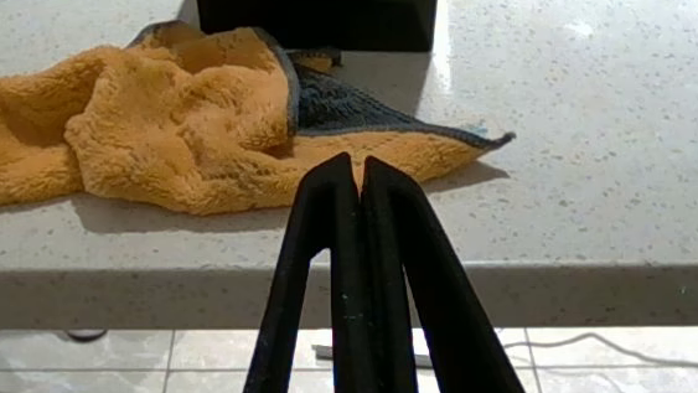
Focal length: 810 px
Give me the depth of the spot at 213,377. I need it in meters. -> 1.400m
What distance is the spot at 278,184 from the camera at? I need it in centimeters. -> 33.9cm
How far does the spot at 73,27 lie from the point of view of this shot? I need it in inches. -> 19.2in
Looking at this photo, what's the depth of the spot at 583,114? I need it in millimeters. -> 416mm
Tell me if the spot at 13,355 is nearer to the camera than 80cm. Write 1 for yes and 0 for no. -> 0
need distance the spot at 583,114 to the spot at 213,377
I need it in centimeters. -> 110.8cm
